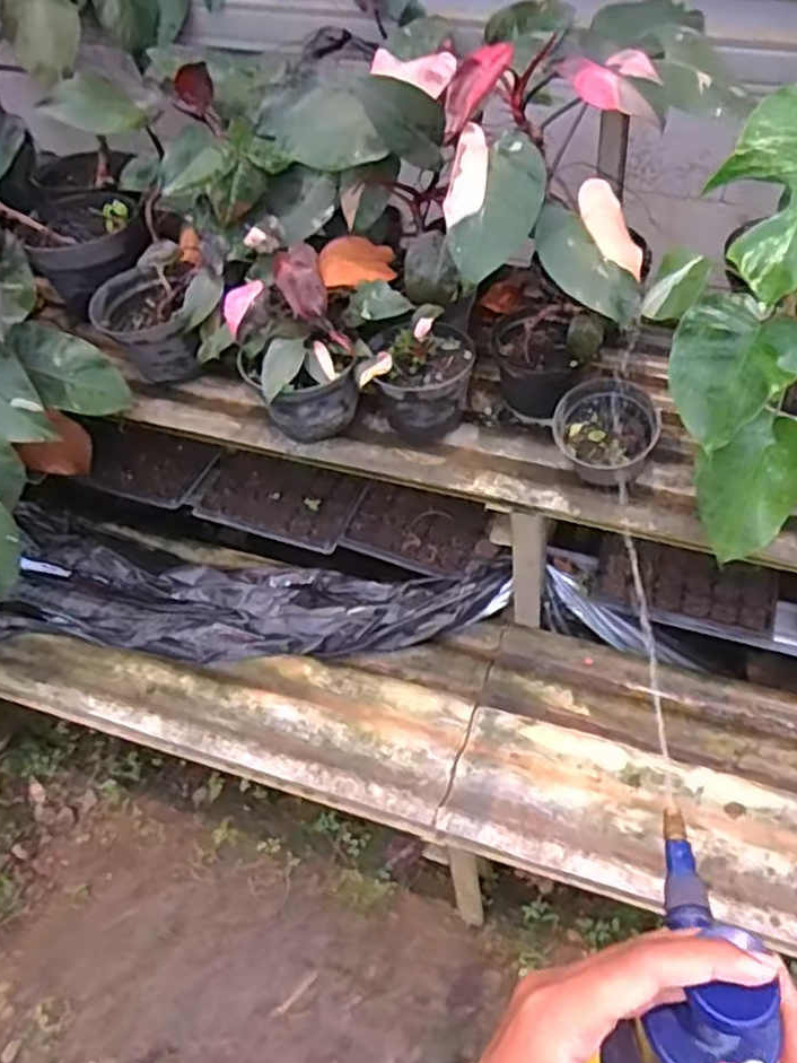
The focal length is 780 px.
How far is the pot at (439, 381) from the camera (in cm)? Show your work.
Opposite edges: (390, 426), (474, 350)
True size ≈ 16.0 cm
Size in the image = √((474 − 390)² + (426 − 350)²) = 113 px
Depth = focal length × true size / size in the image = 780 × 16.0 / 113 = 110.4 cm
